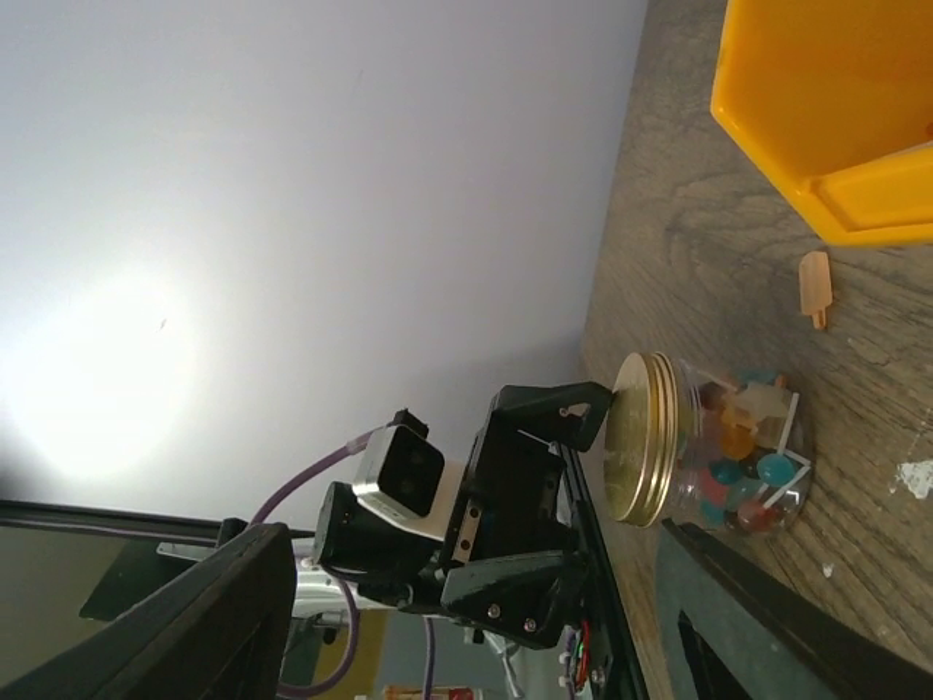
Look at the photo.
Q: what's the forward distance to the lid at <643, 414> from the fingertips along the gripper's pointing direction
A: Close to 14 centimetres.
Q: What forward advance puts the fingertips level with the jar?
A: I'd say 14 centimetres.
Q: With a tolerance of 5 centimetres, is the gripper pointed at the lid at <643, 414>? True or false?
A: False
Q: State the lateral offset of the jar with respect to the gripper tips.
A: Close to 10 centimetres to the right.
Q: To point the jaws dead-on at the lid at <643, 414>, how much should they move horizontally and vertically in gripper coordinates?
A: Shift 8 centimetres to the right and 6 centimetres down.
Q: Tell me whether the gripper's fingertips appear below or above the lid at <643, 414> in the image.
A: In the image, the gripper's fingertips are below the lid at <643, 414>.
